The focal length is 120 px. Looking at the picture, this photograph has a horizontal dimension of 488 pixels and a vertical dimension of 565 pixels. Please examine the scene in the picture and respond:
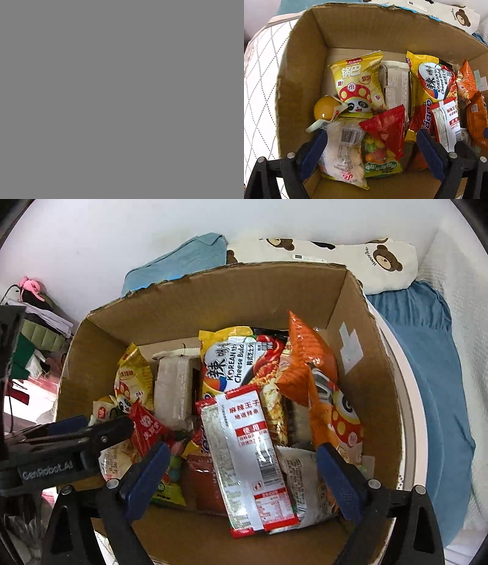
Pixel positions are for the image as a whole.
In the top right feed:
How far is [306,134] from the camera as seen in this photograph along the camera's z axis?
0.493ft

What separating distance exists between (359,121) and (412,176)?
0.484ft

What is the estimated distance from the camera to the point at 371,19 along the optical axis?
0.139 m

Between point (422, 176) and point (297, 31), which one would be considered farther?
point (422, 176)

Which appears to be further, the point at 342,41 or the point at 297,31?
the point at 342,41

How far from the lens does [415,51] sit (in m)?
0.211

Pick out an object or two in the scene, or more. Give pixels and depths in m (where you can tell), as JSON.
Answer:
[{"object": "yellow jelly cup", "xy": [325, 109], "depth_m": 0.152}, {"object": "bed", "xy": [255, 84]}]

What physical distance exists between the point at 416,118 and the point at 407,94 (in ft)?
0.147

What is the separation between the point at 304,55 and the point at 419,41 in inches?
7.18

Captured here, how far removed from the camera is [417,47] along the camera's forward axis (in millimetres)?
198

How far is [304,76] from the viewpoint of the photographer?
0.144 m

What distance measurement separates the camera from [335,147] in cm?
15.5

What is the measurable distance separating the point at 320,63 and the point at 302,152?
0.528 feet

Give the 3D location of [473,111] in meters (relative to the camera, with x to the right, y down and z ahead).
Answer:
(0.201, 0.025, 0.161)

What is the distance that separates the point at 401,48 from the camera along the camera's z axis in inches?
8.14

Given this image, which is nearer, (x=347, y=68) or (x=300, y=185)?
(x=300, y=185)

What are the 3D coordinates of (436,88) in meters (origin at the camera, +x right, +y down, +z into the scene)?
(0.120, -0.018, 0.183)

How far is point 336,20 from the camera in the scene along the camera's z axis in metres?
0.140
